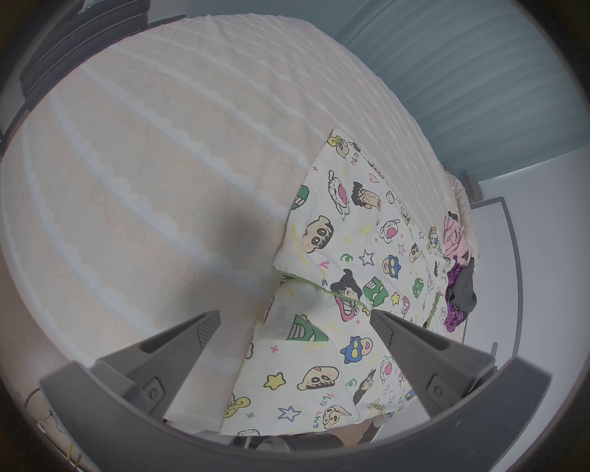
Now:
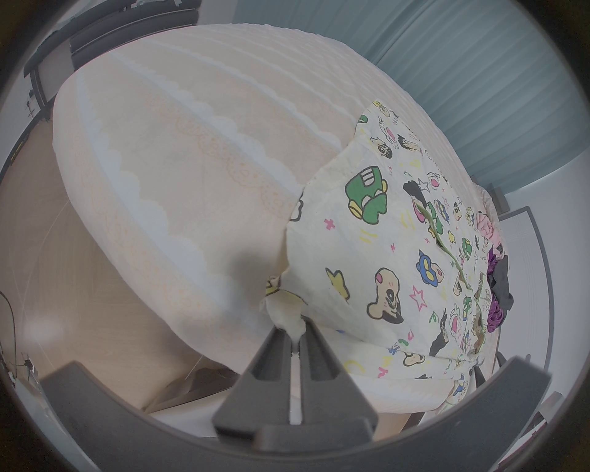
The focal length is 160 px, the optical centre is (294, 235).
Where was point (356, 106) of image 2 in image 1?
[297, 167]
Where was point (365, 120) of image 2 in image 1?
[305, 196]
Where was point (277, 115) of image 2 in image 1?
[183, 276]
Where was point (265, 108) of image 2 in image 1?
[168, 270]
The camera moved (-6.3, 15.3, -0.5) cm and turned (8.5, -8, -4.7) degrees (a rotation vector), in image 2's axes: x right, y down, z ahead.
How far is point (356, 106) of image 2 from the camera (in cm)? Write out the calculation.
Same point in image 1: (297, 167)
Lens distortion: too large to triangulate
Depth by eye ≈ 20.1 cm
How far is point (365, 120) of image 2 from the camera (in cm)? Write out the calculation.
Same point in image 1: (305, 196)
Lens distortion: too large to triangulate
Depth by eye ≈ 19.0 cm
